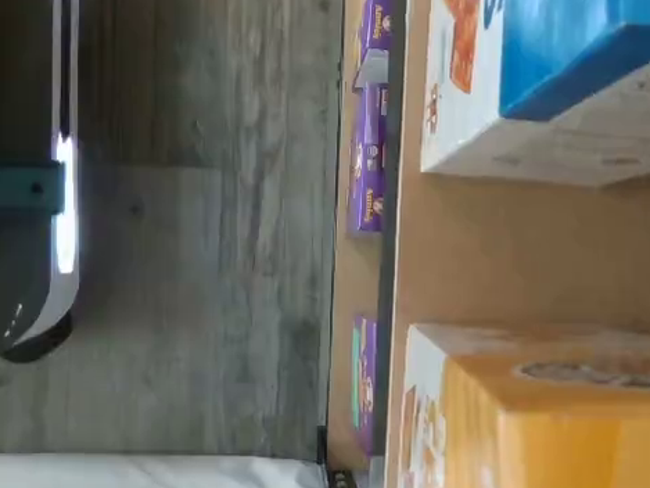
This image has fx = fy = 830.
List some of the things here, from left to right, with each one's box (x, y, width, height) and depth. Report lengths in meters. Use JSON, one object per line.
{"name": "purple box", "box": [348, 85, 40, 149], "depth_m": 0.779}
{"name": "purple box", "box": [352, 316, 25, 139], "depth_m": 0.852}

